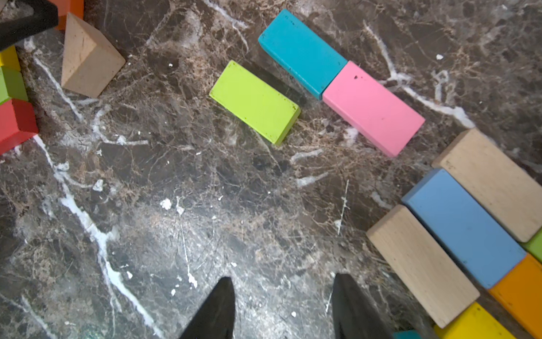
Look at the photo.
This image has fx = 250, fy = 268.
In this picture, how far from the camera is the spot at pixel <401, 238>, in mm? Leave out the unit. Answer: 147
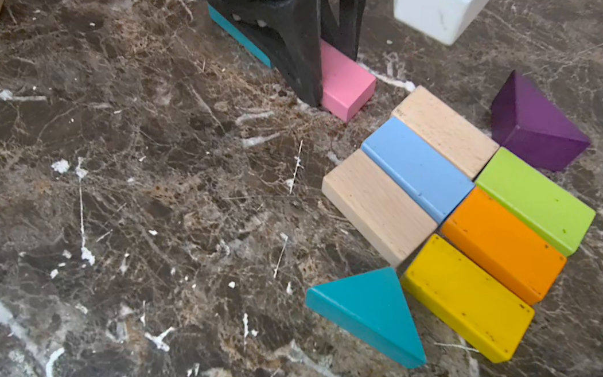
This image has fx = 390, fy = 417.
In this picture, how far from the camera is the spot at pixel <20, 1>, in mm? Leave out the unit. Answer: 282
